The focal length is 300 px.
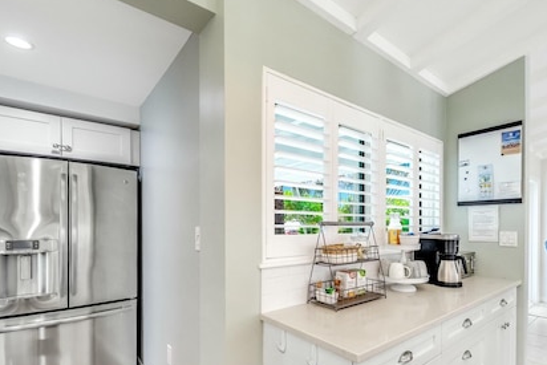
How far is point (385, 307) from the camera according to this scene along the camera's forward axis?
1380 millimetres

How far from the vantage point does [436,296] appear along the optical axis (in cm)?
154

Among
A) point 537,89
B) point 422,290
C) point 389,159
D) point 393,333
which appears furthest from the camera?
point 537,89

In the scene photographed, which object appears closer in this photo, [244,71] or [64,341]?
[244,71]

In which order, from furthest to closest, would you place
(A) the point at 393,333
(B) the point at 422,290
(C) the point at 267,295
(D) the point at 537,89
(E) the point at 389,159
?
(D) the point at 537,89 → (E) the point at 389,159 → (B) the point at 422,290 → (C) the point at 267,295 → (A) the point at 393,333

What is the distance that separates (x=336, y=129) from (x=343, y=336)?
1122 mm

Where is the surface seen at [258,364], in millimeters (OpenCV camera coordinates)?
(-62, 847, 1306)

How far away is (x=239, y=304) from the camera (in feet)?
4.22

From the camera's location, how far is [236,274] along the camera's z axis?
50.9 inches

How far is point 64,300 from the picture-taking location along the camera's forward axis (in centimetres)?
241

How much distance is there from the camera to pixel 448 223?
8.03 ft

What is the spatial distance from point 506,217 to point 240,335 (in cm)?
212

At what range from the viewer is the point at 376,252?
180cm

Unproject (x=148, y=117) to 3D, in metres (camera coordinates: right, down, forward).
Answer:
(-0.96, -0.48, 2.66)

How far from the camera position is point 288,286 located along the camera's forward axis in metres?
1.44

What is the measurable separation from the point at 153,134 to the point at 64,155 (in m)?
0.73

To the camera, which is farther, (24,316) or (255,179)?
(24,316)

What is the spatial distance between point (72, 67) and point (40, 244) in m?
1.26

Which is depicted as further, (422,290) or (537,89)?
(537,89)

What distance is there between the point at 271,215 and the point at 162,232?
1.12 metres

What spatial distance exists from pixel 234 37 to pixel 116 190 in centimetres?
186

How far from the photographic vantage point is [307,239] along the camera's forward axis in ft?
5.06

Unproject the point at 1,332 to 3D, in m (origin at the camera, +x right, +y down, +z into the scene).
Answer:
(-1.82, 1.05, 2.21)
